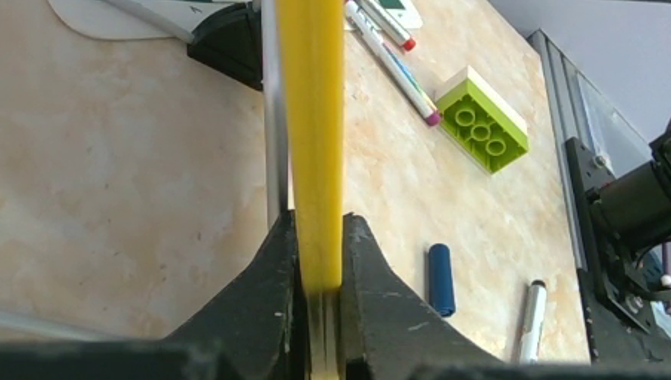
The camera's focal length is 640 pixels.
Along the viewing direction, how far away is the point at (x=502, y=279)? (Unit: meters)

0.395

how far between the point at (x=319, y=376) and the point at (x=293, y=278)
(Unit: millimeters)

20

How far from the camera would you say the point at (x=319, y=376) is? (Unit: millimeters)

115

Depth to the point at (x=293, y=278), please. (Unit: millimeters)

108

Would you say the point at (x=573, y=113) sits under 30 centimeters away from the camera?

no

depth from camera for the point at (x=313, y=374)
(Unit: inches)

4.5

